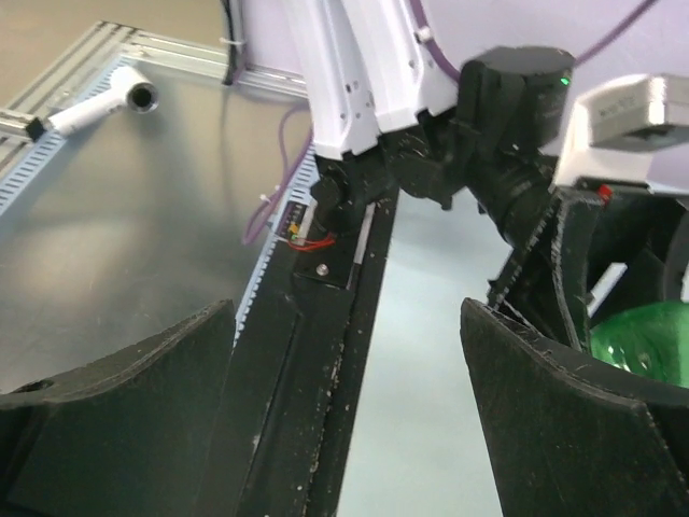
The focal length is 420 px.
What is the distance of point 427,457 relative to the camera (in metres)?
0.43

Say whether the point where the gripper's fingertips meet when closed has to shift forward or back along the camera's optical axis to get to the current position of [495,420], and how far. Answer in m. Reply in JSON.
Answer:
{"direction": "back", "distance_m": 0.036}

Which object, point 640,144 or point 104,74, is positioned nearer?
point 640,144

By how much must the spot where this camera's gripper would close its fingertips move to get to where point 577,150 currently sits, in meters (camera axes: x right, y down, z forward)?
(0.123, -0.076, 0.073)

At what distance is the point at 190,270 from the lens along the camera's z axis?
52.1 cm

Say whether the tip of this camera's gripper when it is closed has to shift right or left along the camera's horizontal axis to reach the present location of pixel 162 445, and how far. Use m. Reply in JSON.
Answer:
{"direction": "left", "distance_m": 0.041}

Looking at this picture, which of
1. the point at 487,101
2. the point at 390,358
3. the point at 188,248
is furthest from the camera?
the point at 188,248

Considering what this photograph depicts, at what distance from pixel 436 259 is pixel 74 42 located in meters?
0.75

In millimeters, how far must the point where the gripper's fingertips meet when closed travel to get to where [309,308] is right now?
366

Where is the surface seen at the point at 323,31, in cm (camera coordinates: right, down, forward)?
(-2.3, -20.8, 38.0)

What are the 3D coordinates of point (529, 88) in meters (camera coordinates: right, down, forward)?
(0.110, -0.106, 0.256)

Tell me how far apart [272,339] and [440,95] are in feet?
1.02

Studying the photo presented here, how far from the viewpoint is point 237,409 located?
17.17 inches

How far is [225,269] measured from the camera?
527 millimetres

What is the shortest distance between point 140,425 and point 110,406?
0.042 ft

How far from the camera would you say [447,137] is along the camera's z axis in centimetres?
32.7

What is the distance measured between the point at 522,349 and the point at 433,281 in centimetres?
46.5

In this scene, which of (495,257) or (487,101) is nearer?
(487,101)

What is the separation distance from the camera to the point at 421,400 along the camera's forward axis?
0.47 m

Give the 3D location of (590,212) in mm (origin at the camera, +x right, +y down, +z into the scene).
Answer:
(122, -24, 211)

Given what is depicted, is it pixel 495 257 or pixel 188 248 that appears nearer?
pixel 188 248

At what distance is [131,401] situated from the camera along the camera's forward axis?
8.0 cm

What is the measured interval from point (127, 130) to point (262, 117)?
8.17 inches

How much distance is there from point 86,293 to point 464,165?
0.44 meters

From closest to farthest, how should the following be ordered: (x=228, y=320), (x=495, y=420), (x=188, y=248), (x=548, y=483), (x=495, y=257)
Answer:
(x=548, y=483)
(x=495, y=420)
(x=228, y=320)
(x=188, y=248)
(x=495, y=257)

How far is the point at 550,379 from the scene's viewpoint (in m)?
0.08

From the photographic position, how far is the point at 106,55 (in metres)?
0.74
